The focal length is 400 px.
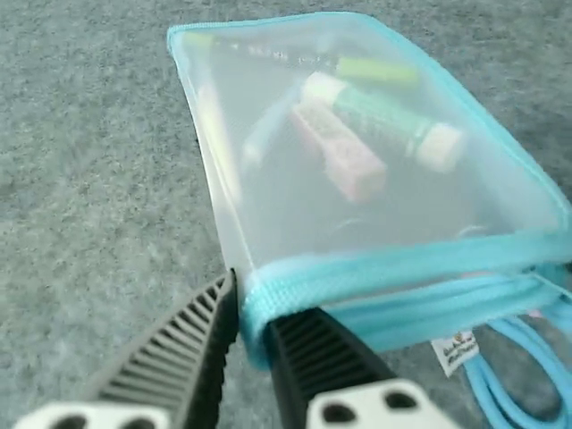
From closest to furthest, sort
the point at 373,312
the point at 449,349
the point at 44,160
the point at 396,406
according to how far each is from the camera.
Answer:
the point at 396,406
the point at 373,312
the point at 449,349
the point at 44,160

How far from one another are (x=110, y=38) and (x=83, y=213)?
0.123 metres

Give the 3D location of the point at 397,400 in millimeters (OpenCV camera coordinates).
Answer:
(21, 34, 75)

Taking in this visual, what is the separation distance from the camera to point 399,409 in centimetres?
7.3

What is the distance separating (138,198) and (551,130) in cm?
21.3

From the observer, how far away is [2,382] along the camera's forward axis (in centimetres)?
19.0

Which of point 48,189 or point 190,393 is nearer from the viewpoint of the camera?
point 190,393

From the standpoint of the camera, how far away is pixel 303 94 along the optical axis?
211 mm

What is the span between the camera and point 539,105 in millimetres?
204

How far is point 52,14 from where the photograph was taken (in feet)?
0.915

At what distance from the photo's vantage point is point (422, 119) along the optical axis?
0.195 m

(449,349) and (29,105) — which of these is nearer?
(449,349)

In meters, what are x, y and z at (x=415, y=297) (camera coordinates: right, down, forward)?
(0.040, 0.024, 0.124)

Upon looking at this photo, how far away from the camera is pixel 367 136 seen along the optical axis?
7.67 inches

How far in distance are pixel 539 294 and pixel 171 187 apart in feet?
0.565

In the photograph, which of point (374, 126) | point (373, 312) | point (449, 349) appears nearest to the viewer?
point (373, 312)

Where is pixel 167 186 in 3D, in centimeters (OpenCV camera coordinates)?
(-6.3, -1.7, 21.7)

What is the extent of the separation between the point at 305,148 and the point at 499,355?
122 millimetres

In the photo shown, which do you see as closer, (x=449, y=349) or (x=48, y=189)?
(x=449, y=349)

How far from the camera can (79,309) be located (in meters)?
0.198

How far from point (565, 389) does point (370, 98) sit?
0.495 ft

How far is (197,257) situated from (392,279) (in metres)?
0.111

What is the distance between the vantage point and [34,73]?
10.23 inches
